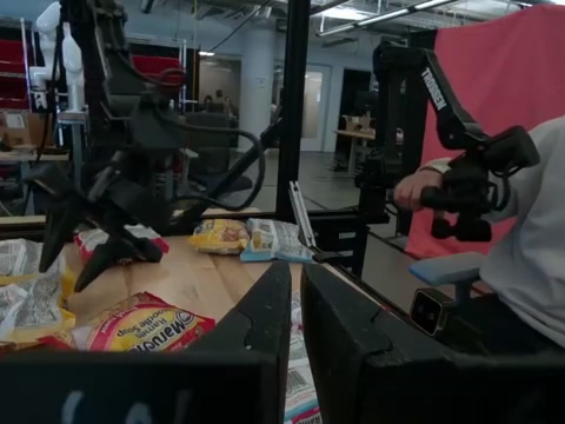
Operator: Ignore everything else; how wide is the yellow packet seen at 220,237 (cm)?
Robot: Roughly 10.6 cm
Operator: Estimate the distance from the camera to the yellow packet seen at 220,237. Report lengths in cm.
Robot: Roughly 68.7 cm
